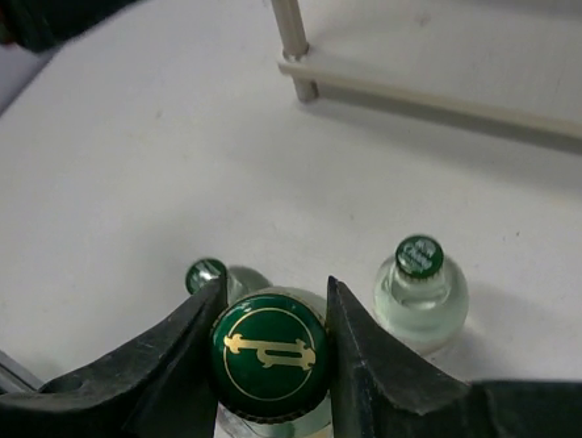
How far is it from pixel (20, 59) over to pixel (427, 191) in m? Digits only. -> 0.563
More than 1m between the camera and pixel (129, 88)? -> no
Figure out whether pixel (427, 191) or pixel (41, 66) is nearer the camera. -> pixel (427, 191)
Given pixel (359, 75) and pixel (128, 154), return the one closer to the camera. -> pixel (359, 75)
depth of pixel (20, 59)
Answer in m. Digits only. -> 0.693
How far does pixel (310, 162) sit from pixel (359, 75) in m? Digits only. -> 0.101
What's the distance from my viewpoint to pixel (310, 162) in m? Digits only. -> 0.543
